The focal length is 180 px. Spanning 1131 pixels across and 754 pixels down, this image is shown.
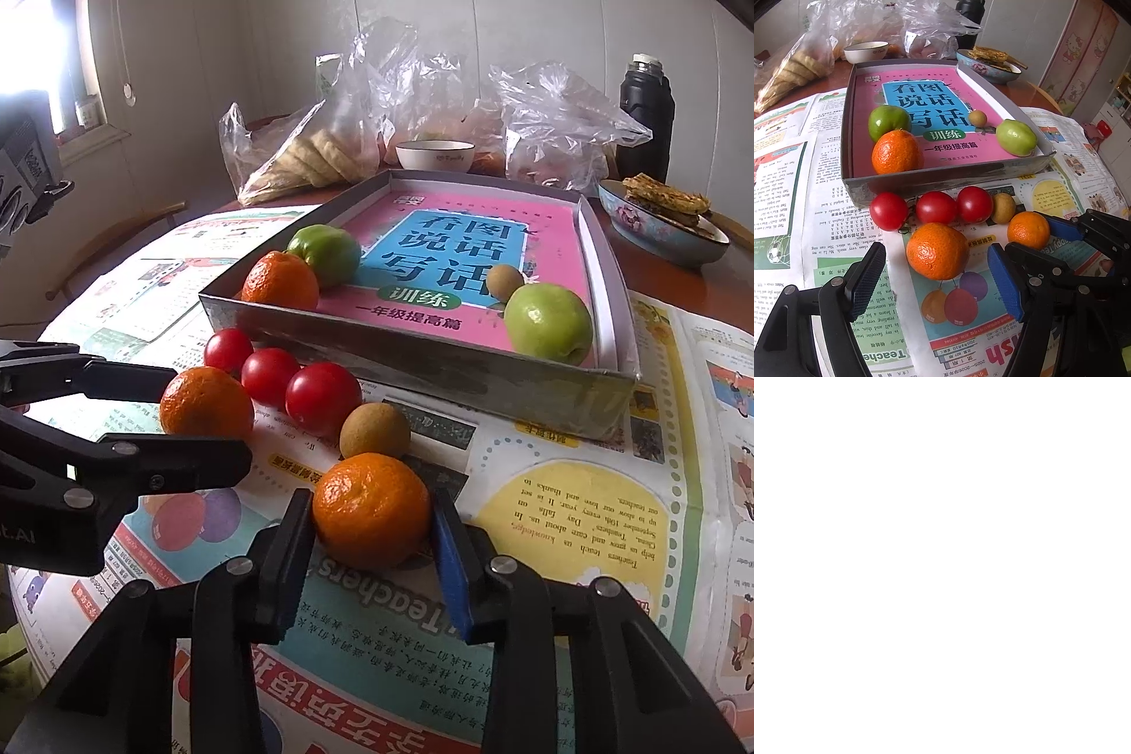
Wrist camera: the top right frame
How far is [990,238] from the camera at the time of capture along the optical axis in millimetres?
149

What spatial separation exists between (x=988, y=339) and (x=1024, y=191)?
156 mm

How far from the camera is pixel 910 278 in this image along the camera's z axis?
118 mm

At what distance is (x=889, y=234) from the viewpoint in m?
0.136

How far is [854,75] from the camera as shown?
254 mm

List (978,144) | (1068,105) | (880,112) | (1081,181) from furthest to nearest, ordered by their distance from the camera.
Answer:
(1068,105) → (1081,181) → (978,144) → (880,112)

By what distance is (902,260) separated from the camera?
0.412 ft

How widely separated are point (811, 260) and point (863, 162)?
0.102 m

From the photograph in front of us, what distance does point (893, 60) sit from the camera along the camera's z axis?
0.939 feet

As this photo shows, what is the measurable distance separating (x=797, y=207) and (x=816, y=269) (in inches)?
2.59

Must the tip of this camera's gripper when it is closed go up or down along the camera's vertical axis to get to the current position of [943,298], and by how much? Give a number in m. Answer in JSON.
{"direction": "down", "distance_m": 0.038}

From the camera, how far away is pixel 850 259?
0.386 feet

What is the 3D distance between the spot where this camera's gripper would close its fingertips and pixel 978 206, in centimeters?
4.3

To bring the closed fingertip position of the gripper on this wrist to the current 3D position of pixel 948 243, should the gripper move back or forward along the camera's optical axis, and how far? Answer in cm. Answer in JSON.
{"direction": "back", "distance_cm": 2.8}

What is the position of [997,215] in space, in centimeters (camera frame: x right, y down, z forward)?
(4.7, 2.3, 14.7)

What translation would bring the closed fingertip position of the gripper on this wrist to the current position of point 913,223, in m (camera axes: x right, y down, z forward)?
(-0.021, -0.013, 0.015)

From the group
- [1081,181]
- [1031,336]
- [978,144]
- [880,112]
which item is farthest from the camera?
[1081,181]

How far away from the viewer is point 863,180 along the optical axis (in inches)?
4.52

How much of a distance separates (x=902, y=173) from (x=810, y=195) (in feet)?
0.337

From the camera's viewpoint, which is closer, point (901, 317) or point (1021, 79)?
point (901, 317)

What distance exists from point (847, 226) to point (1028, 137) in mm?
199

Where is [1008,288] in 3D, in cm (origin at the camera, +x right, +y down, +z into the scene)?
(3.4, 5.0, 7.6)

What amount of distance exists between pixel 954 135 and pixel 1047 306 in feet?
0.623

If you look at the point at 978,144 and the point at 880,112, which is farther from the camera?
the point at 978,144

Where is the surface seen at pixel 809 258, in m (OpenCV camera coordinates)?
(-0.109, 0.056, 0.107)

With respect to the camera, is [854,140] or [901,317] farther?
[854,140]

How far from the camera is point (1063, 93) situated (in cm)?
145.7
